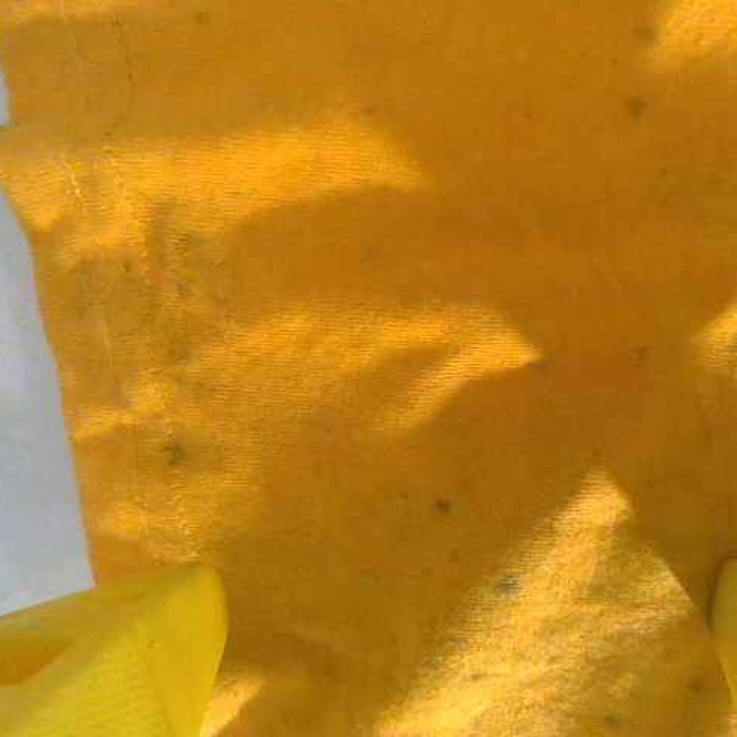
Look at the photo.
gap fingertips the stitched hem located at x=112, y=307:
3 inches
